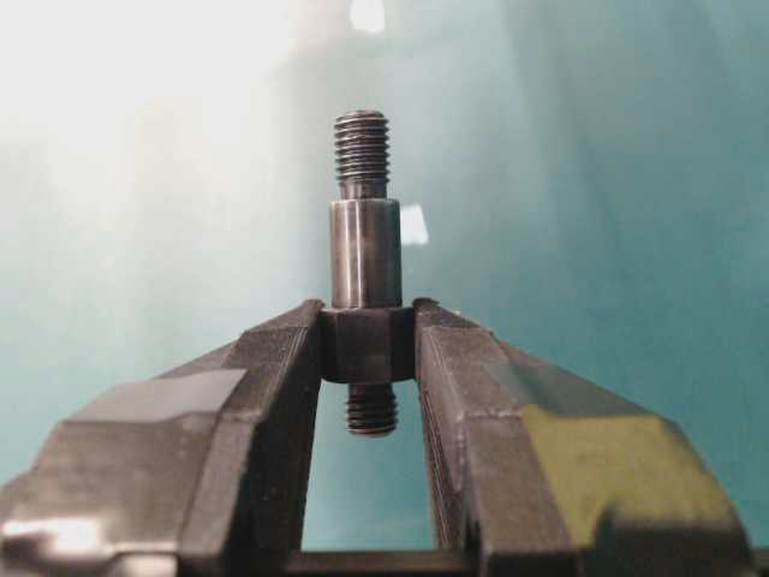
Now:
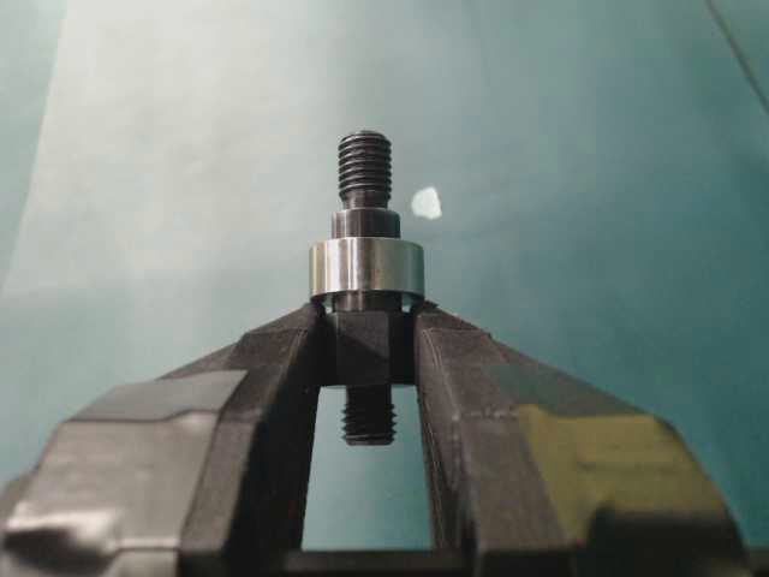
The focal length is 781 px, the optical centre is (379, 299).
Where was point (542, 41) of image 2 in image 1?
out of view
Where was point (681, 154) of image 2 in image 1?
out of view
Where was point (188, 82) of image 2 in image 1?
out of view
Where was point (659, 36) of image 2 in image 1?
out of view
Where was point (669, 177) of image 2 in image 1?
out of view
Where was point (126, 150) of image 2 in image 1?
out of view
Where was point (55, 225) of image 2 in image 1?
out of view
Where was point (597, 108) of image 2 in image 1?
out of view
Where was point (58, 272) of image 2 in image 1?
out of view
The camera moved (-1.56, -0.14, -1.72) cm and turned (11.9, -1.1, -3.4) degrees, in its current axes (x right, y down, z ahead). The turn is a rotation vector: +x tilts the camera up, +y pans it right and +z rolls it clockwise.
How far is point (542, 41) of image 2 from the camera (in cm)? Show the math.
In image 1: out of view, so can't triangulate
Depth: about 37.0 cm
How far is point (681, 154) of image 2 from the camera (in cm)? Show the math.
In image 1: out of view, so can't triangulate
Depth: about 31.8 cm
